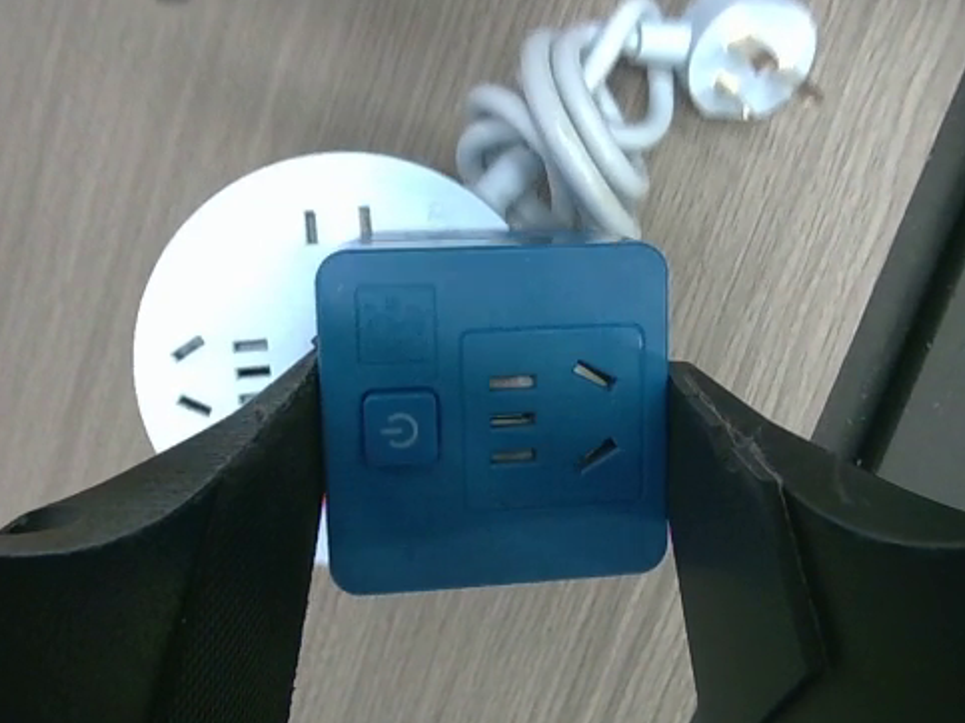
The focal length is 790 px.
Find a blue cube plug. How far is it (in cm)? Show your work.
Position in the image: (492, 370)
Opposite edges: (490, 240), (500, 583)
Apparent size = √((500 - 490)² + (583 - 240)²) = 343 px
True size ≈ 5.7 cm
Depth = focal length × true size / apparent size = 790 × 5.7 / 343 = 13.1 cm
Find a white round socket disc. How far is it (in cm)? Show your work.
Position in the image: (226, 320)
Opposite edges: (134, 364), (422, 168)
Apparent size = √((422 - 134)² + (364 - 168)²) = 348 px
True size ≈ 8.1 cm
Depth = focal length × true size / apparent size = 790 × 8.1 / 348 = 18.4 cm
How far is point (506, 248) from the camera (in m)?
0.13
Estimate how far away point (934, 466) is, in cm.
22.9
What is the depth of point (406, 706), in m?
0.26
